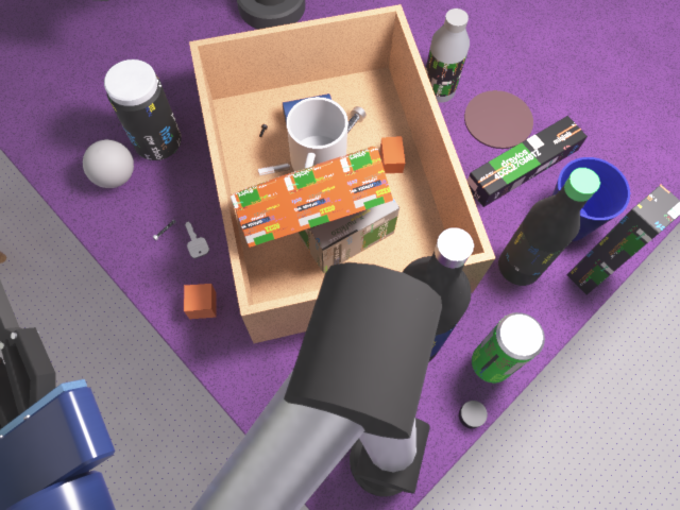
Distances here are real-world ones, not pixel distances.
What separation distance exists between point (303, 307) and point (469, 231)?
8.90 inches

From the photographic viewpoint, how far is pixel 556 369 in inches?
61.44

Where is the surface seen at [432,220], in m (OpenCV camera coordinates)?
(0.131, -0.049, 0.859)

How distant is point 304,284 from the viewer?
2.684 feet

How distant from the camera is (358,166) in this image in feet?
2.18

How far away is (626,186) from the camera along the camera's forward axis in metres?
0.78

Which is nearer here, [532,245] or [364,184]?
[364,184]

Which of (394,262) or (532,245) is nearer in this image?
(532,245)

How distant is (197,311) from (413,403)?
21.47 inches

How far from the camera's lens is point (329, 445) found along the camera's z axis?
0.29 meters

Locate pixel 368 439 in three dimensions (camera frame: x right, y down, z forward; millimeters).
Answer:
(19, 123, 406)

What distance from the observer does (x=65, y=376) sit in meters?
1.53

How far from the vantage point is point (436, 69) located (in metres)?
0.88

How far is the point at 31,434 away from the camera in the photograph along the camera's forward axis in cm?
41.3

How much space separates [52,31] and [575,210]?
2.794ft

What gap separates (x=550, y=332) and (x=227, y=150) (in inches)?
20.52

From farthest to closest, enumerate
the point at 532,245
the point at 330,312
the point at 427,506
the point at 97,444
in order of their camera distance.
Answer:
1. the point at 427,506
2. the point at 532,245
3. the point at 97,444
4. the point at 330,312
